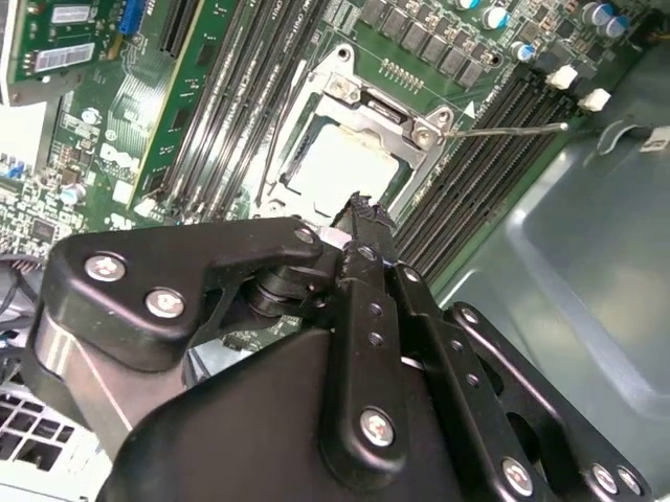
Operator: Looking at this photo, what's the depth of the surface at <537, 420>?
A) 5.9 inches
B) 3.7 inches
Robot: B
Operator: Which is nearest the camera out of the surface at <17, 303> and the surface at <163, 52>?
A) the surface at <17, 303>
B) the surface at <163, 52>
Robot: B
Operator: what's the gap in depth from the surface at <72, 251> to the surface at <556, 402>
A) 1.1 inches
B) 1.8 inches
C) 3.0 inches
Robot: A
Operator: I want to know how far the surface at <319, 250> is from the camera.
A) 9.8 inches
B) 4.5 inches
Robot: B
Operator: Depth to the surface at <452, 409>, please.
A) 6.2 inches
B) 0.7 inches
C) 3.0 inches
D) 1.5 inches
Robot: C
Operator: Kindly provide the distance between the surface at <17, 303> and the surface at <556, 402>.
A) 1.8 inches
B) 6.1 inches
C) 11.3 inches
D) 3.3 inches
Robot: C
Operator: Between the surface at <72, 251> and the surface at <452, 409>, what's the distance?
A) 4.0 inches
B) 5.7 inches
C) 2.8 inches
D) 8.1 inches
Robot: C
